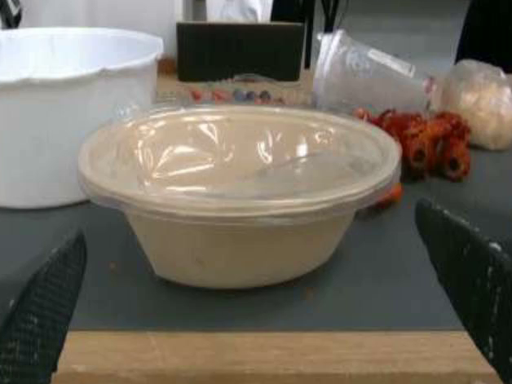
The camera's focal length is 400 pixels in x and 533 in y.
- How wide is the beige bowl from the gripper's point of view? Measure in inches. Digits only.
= 6.4
